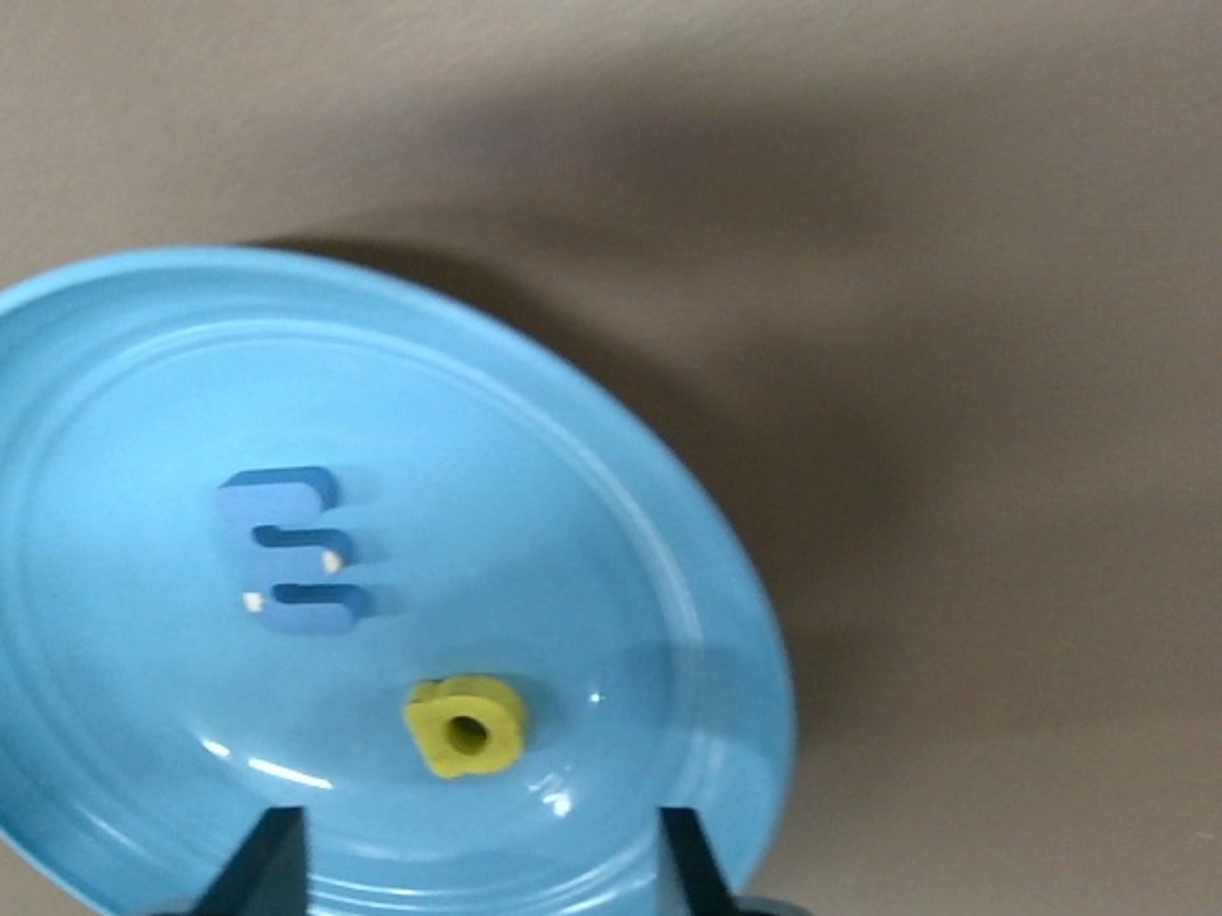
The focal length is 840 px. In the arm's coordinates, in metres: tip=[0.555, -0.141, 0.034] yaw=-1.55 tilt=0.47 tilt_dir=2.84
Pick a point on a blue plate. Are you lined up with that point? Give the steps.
Blue plate: at (85, 658)
Where the gripper would land: (506, 745)
Error right in the picture ~ -0.103 m
Error up in the picture ~ 0.010 m
Picture right, in the arm's axes = (cos(yaw), sin(yaw)) = (cos(-1.55), sin(-1.55)) = (0.021, -1.000)
Picture up, in the arm's axes = (-sin(yaw), cos(yaw)) = (1.000, 0.021)
Move = error right * picture right + error up * picture up = -0.103 * (0.021, -1.000) + 0.010 * (1.000, 0.021) = (0.008, 0.103) m
New position = tip + move = (0.555, -0.141) + (0.008, 0.103) = (0.563, -0.038) m
Length of the move = sqrt(0.008**2 + 0.103**2) = 0.103 m
Lined up (within 0.02 m)? 0.103 >= 0.02, so no
